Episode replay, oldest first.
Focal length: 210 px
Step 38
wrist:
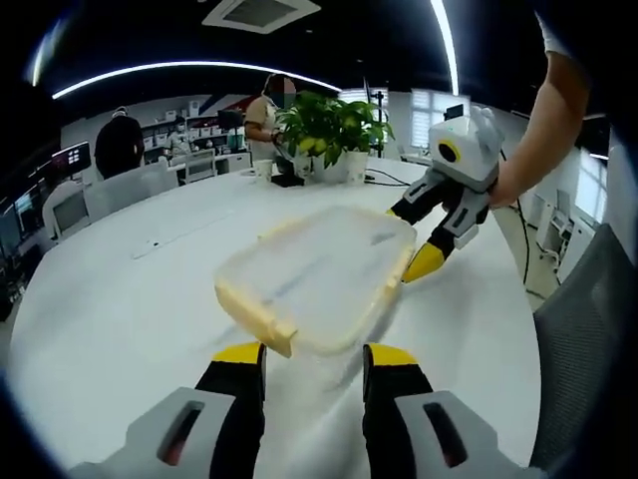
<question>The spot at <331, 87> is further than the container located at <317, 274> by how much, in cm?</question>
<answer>That's about 480.7 cm.</answer>
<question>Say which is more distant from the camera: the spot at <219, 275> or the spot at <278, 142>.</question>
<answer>The spot at <278, 142> is the farther one.</answer>
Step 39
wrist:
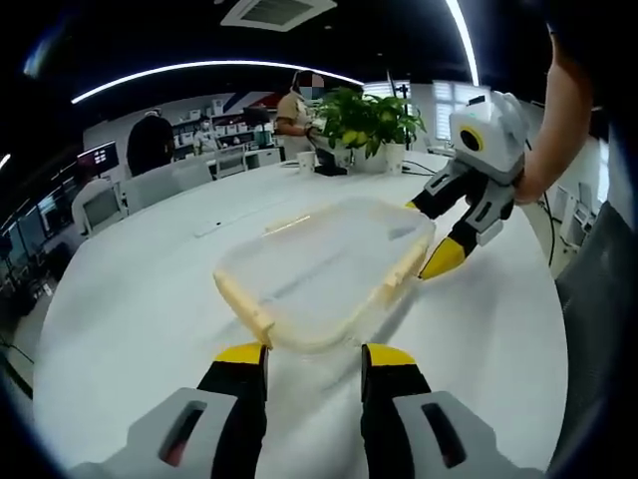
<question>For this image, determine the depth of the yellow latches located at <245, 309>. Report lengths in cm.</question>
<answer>Close to 10.4 cm.</answer>
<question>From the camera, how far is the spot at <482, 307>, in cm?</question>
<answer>Looks like 15.9 cm.</answer>
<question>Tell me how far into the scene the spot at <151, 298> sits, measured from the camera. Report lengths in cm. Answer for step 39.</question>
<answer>About 20.9 cm.</answer>
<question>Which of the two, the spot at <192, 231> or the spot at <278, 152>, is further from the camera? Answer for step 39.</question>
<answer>The spot at <278, 152> is further.</answer>
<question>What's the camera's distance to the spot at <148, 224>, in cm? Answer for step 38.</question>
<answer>It's about 42.0 cm away.</answer>
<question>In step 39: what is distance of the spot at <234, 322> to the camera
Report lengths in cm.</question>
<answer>The depth is 18.1 cm.</answer>
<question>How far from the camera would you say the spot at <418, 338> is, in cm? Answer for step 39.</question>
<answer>I'd say 14.9 cm.</answer>
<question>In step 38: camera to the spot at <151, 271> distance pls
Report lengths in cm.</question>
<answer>It's about 24.5 cm away.</answer>
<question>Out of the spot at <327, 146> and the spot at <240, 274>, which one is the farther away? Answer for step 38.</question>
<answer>That would be the spot at <327, 146>.</answer>
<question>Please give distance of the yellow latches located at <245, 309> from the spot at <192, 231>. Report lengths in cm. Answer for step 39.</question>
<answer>The distance is about 35.7 cm.</answer>
